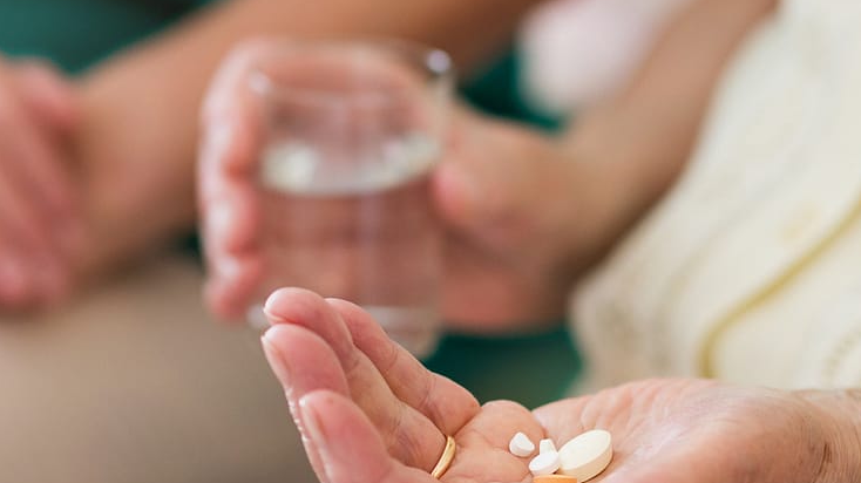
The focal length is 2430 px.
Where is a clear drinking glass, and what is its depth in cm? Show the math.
Pixel: (357, 178)
Edges: (338, 42), (398, 341)
Size in the image = √((398 - 338)² + (341 - 42)²) = 305 px
Physical size ≈ 9.8 cm
Distance = focal length × physical size / size in the image = 2430 × 9.8 / 305 = 78.1 cm
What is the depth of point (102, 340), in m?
0.875
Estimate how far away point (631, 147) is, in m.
0.835
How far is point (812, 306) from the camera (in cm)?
71.6
